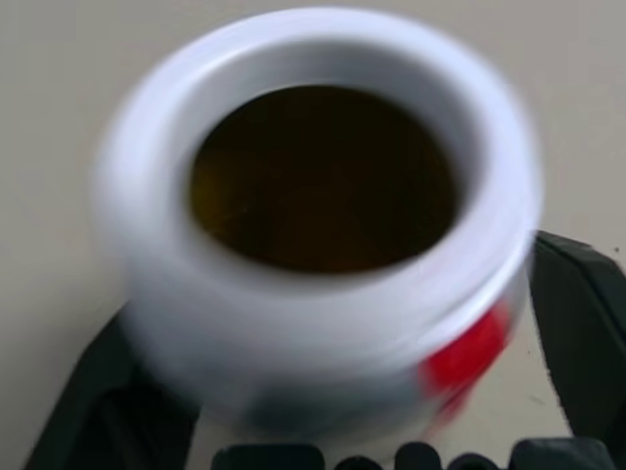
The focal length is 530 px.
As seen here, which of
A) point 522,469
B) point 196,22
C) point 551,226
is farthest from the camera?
point 196,22

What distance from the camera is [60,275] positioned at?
0.19 m

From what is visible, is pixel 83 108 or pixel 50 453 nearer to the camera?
pixel 50 453

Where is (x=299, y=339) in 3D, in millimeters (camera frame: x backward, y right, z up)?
(-74, -2, -15)

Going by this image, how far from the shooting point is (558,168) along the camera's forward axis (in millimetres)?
198

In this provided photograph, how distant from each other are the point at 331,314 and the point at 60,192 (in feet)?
0.58

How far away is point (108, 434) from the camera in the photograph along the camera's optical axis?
3.17 inches

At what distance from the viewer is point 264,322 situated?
0.246 ft

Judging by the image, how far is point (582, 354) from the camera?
0.297 ft

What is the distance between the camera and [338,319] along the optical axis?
0.244 ft

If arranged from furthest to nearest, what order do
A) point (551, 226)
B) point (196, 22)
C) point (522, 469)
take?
point (196, 22) → point (551, 226) → point (522, 469)

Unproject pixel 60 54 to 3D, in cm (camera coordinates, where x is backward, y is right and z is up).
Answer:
(-26.6, -12.5, 9.0)

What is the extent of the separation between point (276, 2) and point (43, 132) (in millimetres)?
130

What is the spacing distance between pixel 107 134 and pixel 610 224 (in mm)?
203

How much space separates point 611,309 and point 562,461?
33 millimetres

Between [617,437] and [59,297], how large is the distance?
17.5cm

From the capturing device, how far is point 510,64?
23.1 cm

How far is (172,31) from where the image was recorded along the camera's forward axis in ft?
0.88

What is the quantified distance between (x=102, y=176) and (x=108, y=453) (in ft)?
0.51

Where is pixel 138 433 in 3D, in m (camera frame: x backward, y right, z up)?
(-0.085, -0.028, -0.032)

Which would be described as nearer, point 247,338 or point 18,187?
point 247,338

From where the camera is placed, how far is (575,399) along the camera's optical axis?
0.09 metres
